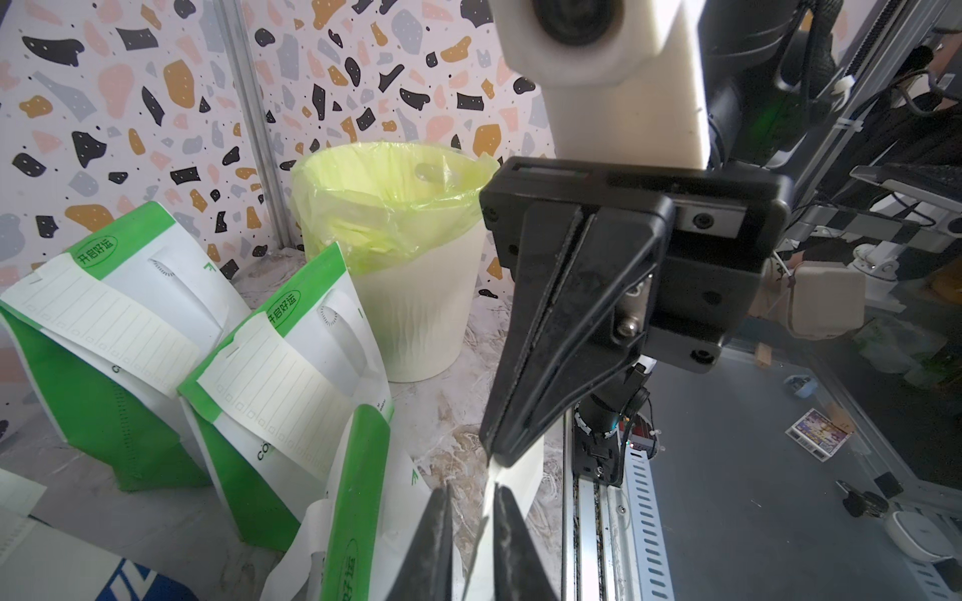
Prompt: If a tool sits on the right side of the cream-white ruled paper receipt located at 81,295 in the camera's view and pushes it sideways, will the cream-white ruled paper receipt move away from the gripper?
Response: yes

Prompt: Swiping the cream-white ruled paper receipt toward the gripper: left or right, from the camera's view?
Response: right

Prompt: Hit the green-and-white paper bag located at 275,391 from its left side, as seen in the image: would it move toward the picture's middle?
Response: yes

